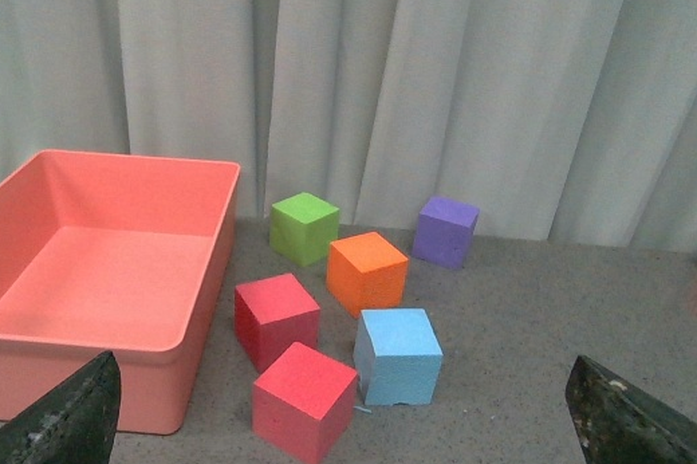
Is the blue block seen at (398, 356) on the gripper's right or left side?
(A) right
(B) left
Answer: (A)
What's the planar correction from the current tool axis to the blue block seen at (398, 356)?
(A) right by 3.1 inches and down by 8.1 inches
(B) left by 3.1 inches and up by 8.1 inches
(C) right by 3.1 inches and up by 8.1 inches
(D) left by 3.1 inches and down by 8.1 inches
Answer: (A)
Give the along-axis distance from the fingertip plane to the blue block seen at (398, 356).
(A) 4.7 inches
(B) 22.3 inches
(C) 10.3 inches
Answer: (C)
